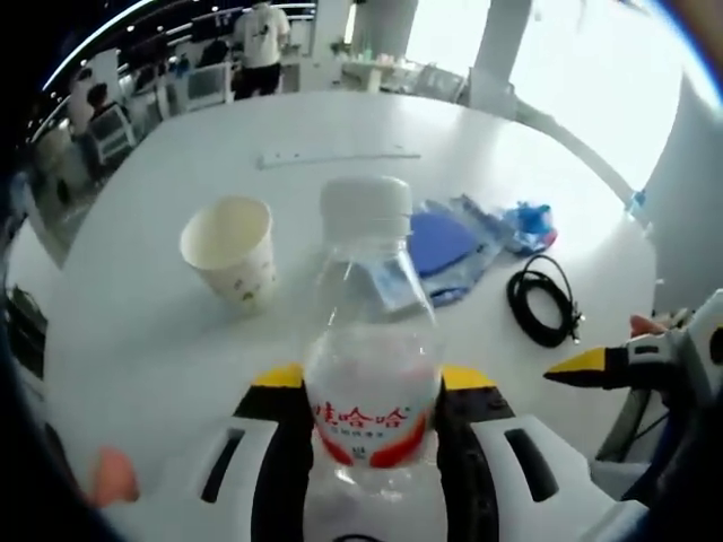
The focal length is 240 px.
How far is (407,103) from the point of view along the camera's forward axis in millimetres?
745

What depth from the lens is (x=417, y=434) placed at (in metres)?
0.07

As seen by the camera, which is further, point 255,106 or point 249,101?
point 249,101

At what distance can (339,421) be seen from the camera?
2.75 inches

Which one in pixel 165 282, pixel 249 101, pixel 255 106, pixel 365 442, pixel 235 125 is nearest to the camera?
pixel 365 442

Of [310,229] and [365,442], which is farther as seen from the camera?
[310,229]

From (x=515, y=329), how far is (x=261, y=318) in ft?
0.83

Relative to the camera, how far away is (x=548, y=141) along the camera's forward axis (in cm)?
108.4

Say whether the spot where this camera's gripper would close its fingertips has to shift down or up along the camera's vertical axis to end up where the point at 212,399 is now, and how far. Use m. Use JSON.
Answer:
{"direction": "down", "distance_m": 0.056}

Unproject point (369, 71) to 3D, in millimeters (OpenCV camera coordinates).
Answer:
(-21, -2775, 2626)

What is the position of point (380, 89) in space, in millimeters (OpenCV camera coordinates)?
(107, -2155, 2383)

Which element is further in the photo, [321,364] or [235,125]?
[235,125]

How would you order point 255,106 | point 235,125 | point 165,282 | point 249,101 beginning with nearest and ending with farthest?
point 165,282
point 235,125
point 255,106
point 249,101

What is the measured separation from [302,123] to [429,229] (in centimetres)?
42.2

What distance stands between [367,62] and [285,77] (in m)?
1.11

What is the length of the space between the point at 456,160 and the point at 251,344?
48.5cm

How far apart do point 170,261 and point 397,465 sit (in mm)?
289

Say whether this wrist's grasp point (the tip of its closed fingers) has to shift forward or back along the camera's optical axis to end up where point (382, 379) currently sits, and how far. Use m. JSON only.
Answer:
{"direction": "back", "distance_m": 0.054}

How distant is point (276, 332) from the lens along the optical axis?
7.25 inches

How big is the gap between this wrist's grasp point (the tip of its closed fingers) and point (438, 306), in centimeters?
12.1

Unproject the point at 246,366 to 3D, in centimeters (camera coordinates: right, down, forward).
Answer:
(-10.0, 8.1, 16.1)

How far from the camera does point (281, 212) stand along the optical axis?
27.4 centimetres

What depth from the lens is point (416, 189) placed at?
1.135 ft

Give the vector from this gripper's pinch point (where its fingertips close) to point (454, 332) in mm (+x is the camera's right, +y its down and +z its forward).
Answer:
(80, 13, 84)

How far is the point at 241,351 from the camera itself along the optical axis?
0.17 metres

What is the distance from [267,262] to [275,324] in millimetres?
59

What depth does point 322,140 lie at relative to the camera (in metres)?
0.42
